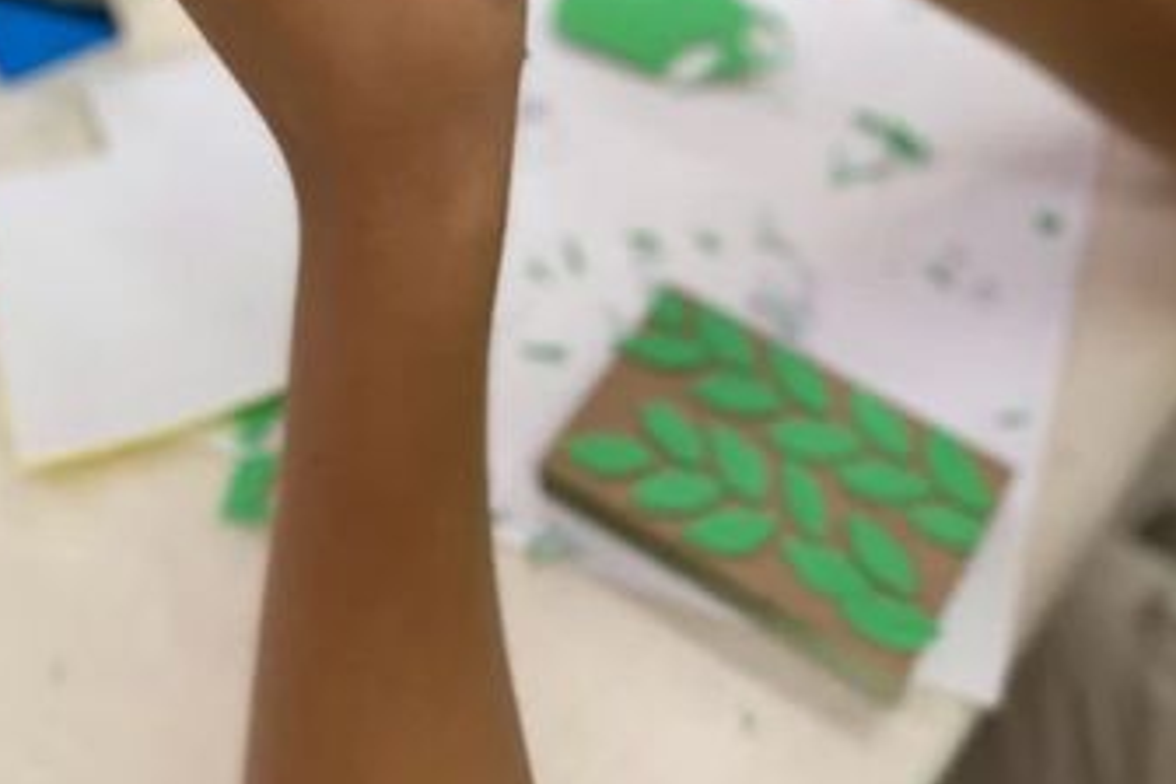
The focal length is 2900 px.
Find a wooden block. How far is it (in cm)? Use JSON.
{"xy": [782, 488], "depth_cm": 58.5}
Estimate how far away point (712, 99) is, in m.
0.665
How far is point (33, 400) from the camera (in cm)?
59.4
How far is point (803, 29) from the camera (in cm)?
68.2
